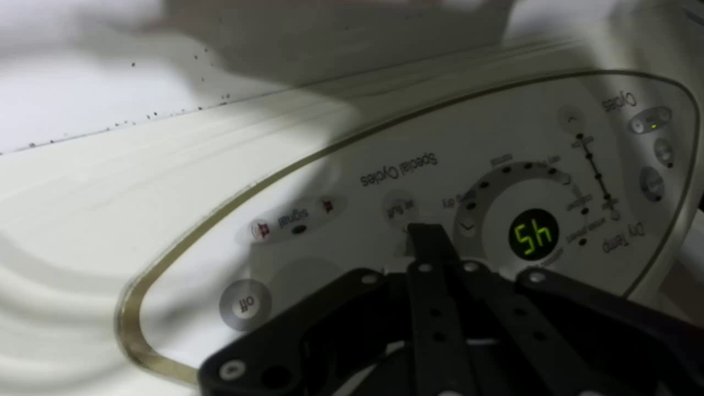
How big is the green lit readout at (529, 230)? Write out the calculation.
Physical size ≈ 2.7 cm
Opposite edges: (516, 217), (551, 252)
Size in the image = √((551 - 516)² + (252 - 217)²) = 49 px
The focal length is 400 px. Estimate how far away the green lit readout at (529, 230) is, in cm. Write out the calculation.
Distance = focal length × physical size / size in the image = 400 × 2.7 / 49 = 22.0 cm
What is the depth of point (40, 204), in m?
0.137
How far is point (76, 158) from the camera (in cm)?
14.4
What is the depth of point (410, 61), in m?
0.203
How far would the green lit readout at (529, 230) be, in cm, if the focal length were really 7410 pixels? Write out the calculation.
Distance = focal length × physical size / size in the image = 7410 × 2.7 / 49 = 408.3 cm
